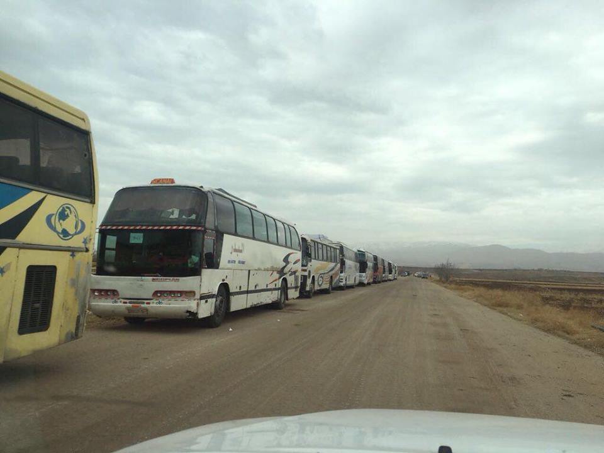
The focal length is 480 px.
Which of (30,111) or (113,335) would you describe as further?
(113,335)

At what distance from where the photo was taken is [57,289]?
6051 mm

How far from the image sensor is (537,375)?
7.59m

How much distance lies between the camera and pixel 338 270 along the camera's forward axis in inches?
1344

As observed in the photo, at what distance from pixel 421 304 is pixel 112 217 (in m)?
15.7

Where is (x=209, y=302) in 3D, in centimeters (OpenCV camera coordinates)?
(-210, 174, 1085)

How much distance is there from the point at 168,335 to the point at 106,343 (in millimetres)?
1473

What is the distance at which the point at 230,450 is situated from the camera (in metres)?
2.21

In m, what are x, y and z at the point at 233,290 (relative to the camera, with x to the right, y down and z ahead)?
(-1.77, 1.68, 12.37)

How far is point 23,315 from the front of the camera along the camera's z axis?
219 inches

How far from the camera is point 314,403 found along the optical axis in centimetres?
535

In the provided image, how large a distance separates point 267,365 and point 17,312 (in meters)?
3.51

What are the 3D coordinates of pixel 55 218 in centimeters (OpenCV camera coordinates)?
(-306, -10, 592)

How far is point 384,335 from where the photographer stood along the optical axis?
1125 cm

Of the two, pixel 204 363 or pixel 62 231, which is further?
pixel 204 363

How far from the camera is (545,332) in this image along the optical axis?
1441 cm

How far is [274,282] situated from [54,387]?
35.0 ft

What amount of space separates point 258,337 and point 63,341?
4638 millimetres

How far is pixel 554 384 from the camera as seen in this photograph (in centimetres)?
702

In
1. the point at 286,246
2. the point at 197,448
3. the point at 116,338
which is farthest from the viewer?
the point at 286,246

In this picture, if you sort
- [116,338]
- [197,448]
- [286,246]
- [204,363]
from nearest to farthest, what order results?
[197,448], [204,363], [116,338], [286,246]

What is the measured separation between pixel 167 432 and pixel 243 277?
8.72 meters

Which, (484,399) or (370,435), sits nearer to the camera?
(370,435)
